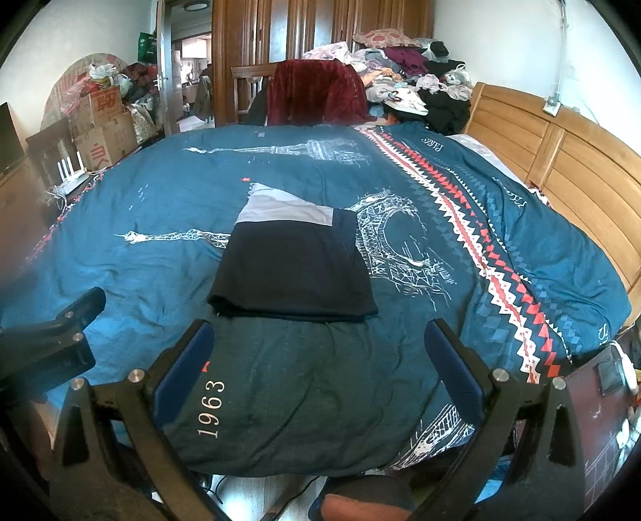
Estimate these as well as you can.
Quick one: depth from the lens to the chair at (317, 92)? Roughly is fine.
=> 1367 mm
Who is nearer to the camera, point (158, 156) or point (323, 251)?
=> Point (323, 251)
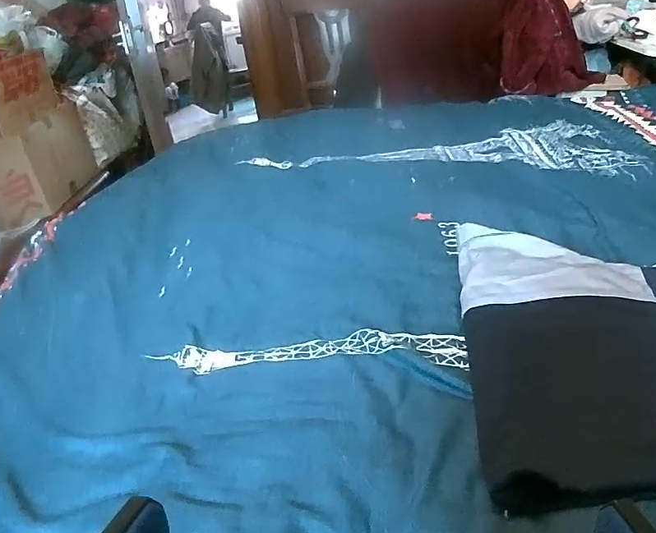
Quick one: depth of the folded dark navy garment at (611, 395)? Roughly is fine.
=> 351 mm
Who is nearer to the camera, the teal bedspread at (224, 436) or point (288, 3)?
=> The teal bedspread at (224, 436)
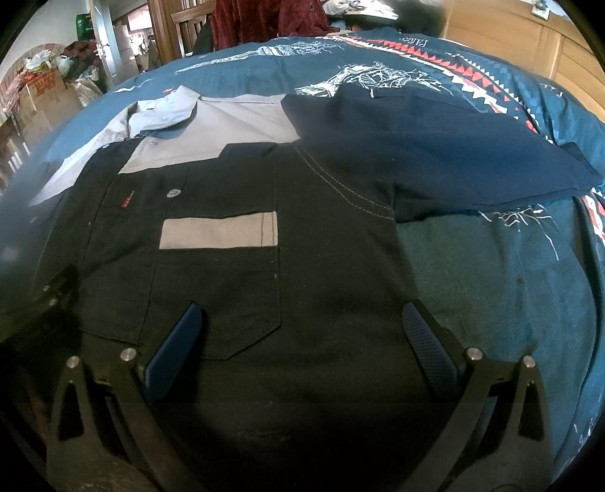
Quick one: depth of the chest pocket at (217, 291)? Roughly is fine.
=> 112 mm
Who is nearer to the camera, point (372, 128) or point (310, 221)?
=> Point (310, 221)
